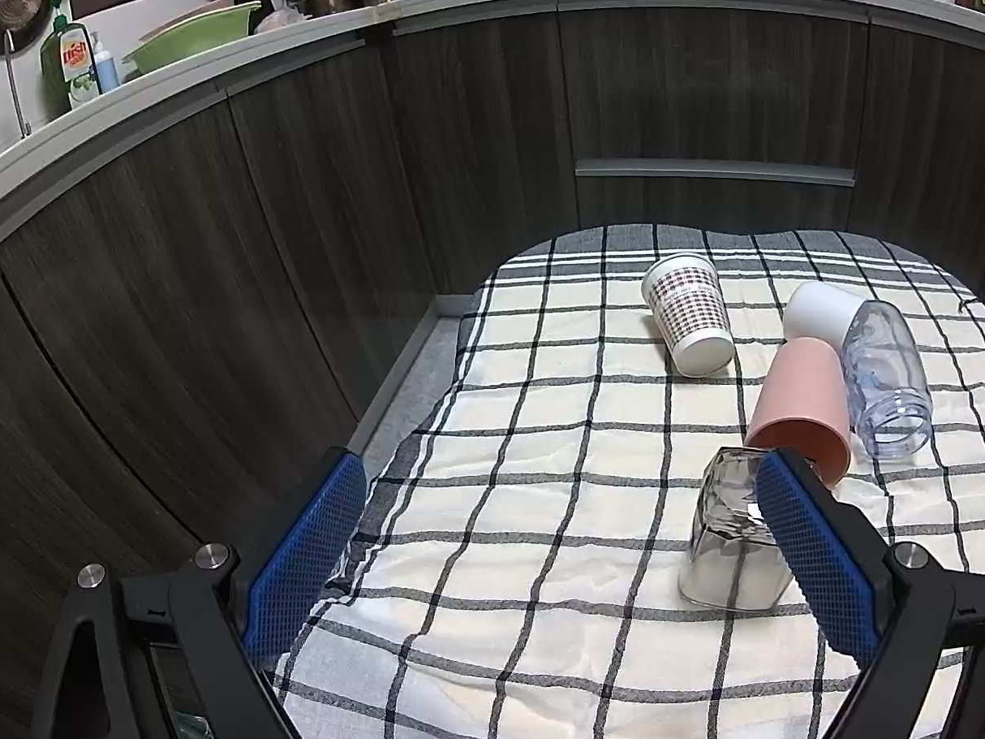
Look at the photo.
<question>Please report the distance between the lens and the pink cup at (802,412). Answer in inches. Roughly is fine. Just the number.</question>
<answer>11</answer>
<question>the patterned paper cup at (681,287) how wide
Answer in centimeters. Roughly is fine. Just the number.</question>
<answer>6</answer>
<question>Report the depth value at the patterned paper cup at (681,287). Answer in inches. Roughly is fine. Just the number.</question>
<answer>16</answer>
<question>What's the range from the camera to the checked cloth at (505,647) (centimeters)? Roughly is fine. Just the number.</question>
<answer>24</answer>
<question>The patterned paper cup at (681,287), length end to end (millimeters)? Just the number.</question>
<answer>109</answer>
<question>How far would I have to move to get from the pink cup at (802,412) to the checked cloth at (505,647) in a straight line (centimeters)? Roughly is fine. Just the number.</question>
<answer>23</answer>
